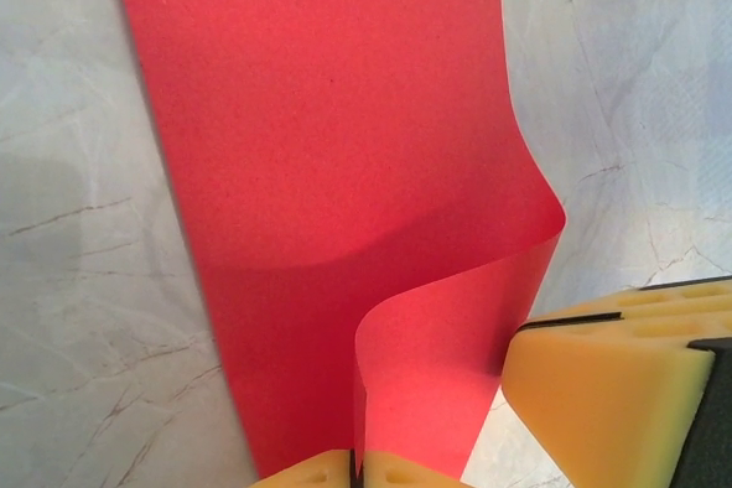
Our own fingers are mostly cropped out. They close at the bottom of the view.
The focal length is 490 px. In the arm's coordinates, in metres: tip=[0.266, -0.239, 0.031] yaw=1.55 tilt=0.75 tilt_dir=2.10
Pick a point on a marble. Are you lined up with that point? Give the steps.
Marble: pixel (103, 434)
Where the gripper would land if lowered straight down: (322, 458)
Gap right in the picture ≈ -0.040 m
Gap up in the picture ≈ 0.013 m
Picture right, in the arm's axes = (cos(yaw), sin(yaw)) = (cos(1.55), sin(1.55)) = (0.021, 1.000)
Picture up, in the arm's axes = (-sin(yaw), cos(yaw)) = (-1.000, 0.021)
Move = gap right × picture right + gap up × picture up = -0.040 × (0.021, 1.000) + 0.013 × (-1.000, 0.021) = (-0.014, -0.040) m
Target = tip + move = (0.266, -0.239) + (-0.014, -0.040) = (0.252, -0.279) m
Distance to move = √((-0.014)² + (-0.040)²) = 0.042 m
Lined up (within 0.02 m)? 0.042 ≥ 0.02, so no
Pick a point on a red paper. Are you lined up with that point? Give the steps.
Red paper: pixel (373, 217)
Where the gripper would land if lowered straight down: (322, 458)
Gap right in the picture ≈ 0.014 m
Gap up in the picture ≈ 0.050 m
Picture right, in the arm's axes = (cos(yaw), sin(yaw)) = (cos(1.55), sin(1.55)) = (0.021, 1.000)
Picture up, in the arm's axes = (-sin(yaw), cos(yaw)) = (-1.000, 0.021)
Move = gap right × picture right + gap up × picture up = 0.014 × (0.021, 1.000) + 0.050 × (-1.000, 0.021) = (-0.050, 0.015) m
Target = tip + move = (0.266, -0.239) + (-0.050, 0.015) = (0.216, -0.224) m
Distance to move = √((-0.050)² + 0.015²) = 0.052 m
Lined up (within 0.02 m)? 0.052 ≥ 0.02, so no
